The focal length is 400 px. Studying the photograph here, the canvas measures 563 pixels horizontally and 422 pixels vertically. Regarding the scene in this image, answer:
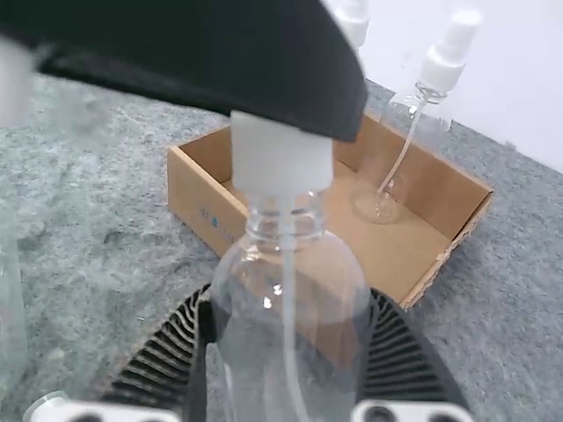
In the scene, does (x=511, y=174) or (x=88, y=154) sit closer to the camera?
(x=88, y=154)

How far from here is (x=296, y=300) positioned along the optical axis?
0.096 m

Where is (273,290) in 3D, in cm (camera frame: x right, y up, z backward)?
(-0.4, -1.9, -9.6)

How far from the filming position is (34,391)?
181 mm

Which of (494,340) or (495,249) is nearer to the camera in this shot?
(494,340)

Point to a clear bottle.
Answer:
[287,303]

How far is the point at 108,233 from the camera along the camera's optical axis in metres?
0.248

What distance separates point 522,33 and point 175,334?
41.6 cm

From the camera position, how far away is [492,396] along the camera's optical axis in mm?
225

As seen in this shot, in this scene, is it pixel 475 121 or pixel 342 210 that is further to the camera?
pixel 475 121

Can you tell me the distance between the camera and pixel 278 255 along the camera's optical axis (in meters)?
0.096

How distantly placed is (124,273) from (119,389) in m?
0.163

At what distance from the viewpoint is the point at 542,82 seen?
1.257ft

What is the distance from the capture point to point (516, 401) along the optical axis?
0.226m

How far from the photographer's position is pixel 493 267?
29.7 cm

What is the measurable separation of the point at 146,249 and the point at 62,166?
3.77 inches

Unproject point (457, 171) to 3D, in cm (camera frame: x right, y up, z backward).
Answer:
(11.7, 2.8, -27.7)

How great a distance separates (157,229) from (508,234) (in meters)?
0.274
